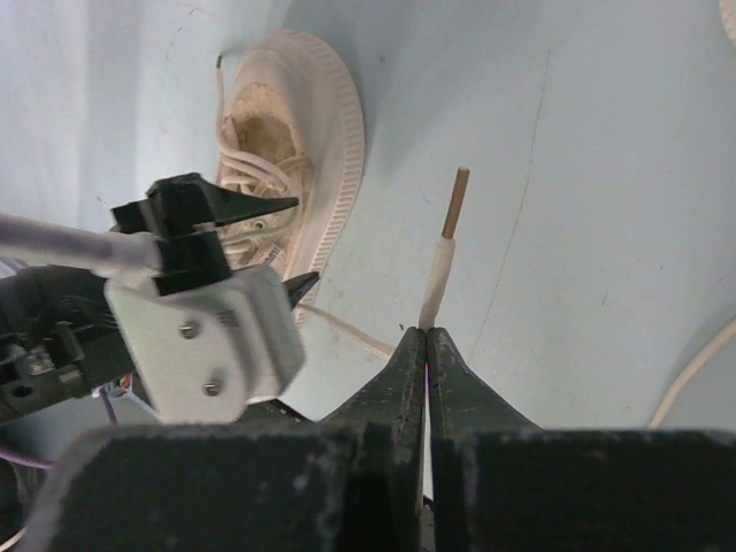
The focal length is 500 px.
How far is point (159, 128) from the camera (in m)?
0.442
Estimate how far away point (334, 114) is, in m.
0.304
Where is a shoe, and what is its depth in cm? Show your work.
Position in the image: (290, 115)
Endpoints: (219, 154), (363, 154)
Size in the image = 363 - 219 = 144 px
Physical size ≈ 9.7 cm
Depth = focal length · physical size / size in the image = 500 · 9.7 / 144 = 33.7 cm
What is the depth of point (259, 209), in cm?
26.7
